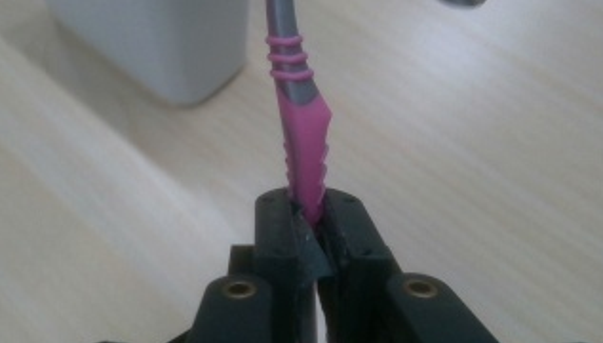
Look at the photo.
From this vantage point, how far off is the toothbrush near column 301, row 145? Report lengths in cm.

Approx. 9.6 cm

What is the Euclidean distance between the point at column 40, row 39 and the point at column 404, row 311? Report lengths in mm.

Approx. 308 mm

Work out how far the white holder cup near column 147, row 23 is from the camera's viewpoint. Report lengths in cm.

Approx. 20.1 cm

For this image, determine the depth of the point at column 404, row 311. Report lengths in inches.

Approx. 2.6 in

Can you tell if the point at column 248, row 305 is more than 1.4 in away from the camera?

Yep

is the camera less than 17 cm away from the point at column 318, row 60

Nope

